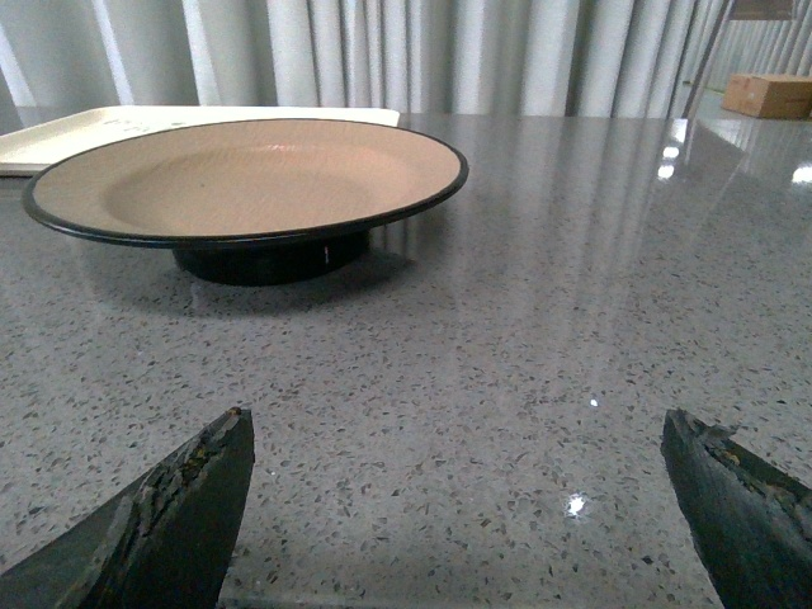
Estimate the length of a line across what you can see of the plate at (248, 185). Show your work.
Real size ≈ 18.7 cm
Opposite edges: (30, 216), (456, 192)
Size in the image = sqrt((456 - 30)^2 + (216 - 192)^2) = 427 px
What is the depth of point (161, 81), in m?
0.708
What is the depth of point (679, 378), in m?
0.195
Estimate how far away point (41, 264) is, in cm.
27.5
